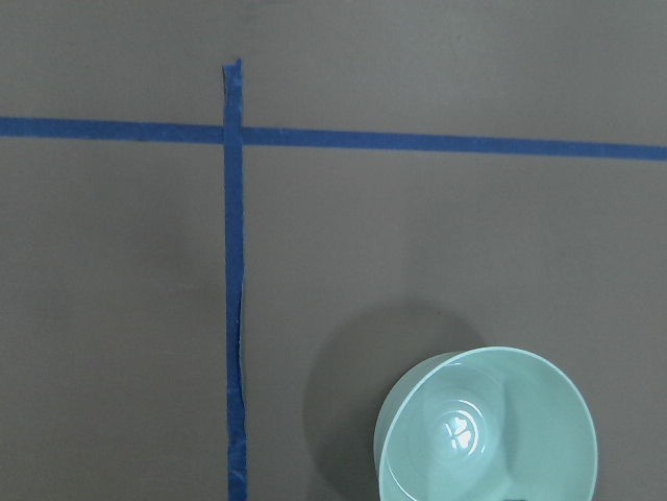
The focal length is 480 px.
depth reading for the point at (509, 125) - 293 millimeters
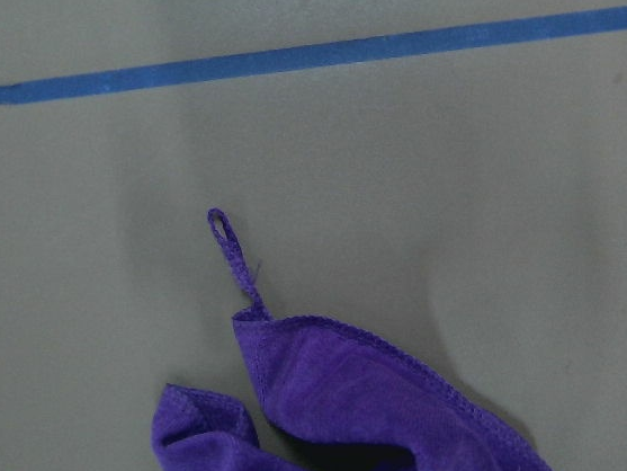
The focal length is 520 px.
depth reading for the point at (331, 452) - 242 millimeters
